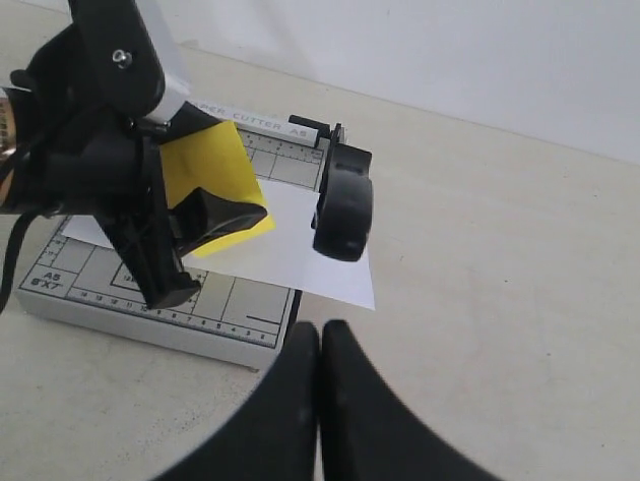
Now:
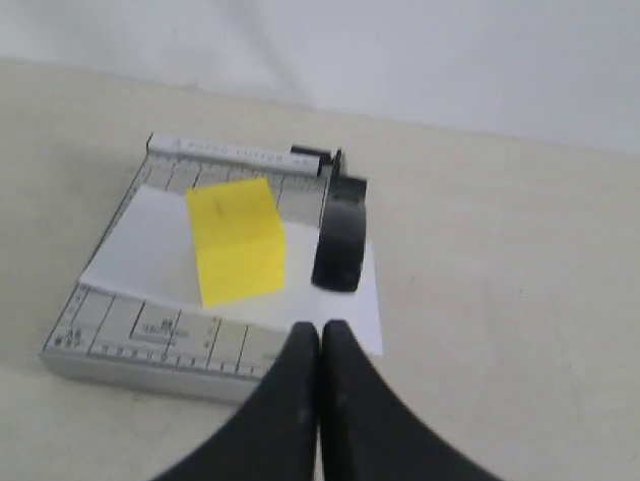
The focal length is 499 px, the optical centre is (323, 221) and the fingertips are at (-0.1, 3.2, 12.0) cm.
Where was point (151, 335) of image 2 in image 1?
[133, 283]
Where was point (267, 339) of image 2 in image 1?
[253, 298]
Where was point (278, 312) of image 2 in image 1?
[268, 272]
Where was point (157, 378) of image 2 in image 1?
[136, 328]
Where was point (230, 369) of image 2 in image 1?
[211, 325]
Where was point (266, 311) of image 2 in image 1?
[255, 270]
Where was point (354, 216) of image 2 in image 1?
[360, 186]
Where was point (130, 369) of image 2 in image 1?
[108, 316]
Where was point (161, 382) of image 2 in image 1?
[139, 332]
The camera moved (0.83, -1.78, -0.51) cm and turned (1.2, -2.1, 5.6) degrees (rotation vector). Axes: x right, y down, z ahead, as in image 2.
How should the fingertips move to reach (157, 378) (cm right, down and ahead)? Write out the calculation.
Same point in image 1: (136, 328)
Lens distortion: small
Corrected for the turn = (136, 328) rotated by (-1.2, 2.1, -5.6) degrees = (167, 354)
Parallax in y = 354 - 378 = -24 px
Pixels from centre = 354 - 221 = 133 px
Depth = (focal length * move down - pixels from centre * move ahead) / parallax = (499 * (-1.78) - 133 * (-0.51)) / (-24) = (-888.22 - (-67.83)) / (-24) = -820.39 / (-24) = 34.2 cm
Right of the camera: about -11.2 cm
Down from the camera: about 10.6 cm
Offset = (right, down, depth) - fingertips = (-11.2, 10.6, 34.2) - (-0.1, 3.2, 12.0) = (-11.1, 7.4, 22.2) cm
Between the fingers? no
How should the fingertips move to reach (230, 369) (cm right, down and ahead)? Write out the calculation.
Same point in image 1: (211, 325)
Lens distortion: small
Corrected for the turn = (211, 325) rotated by (-1.2, 2.1, -5.6) degrees = (241, 345)
Parallax in y = 345 - 369 = -24 px
Pixels from centre = 345 - 221 = 124 px
Depth = (focal length * move down - pixels from centre * move ahead) / parallax = (499 * (-1.78) - 124 * (-0.51)) / (-24) = (-888.22 - (-63.24)) / (-24) = -824.98 / (-24) = 34.4 cm
Right of the camera = (x - centre x) * depth / focal length = (230 - 323) * 34.4 / 499 = -6.4 cm
Down from the camera = (y - centre y) * depth / focal length = (369 - 221) * 34.4 / 499 = 10.2 cm
Offset = (right, down, depth) - fingertips = (-6.4, 10.2, 34.4) - (-0.1, 3.2, 12.0) = (-6.3, 7.0, 22.4) cm
Between the fingers? no
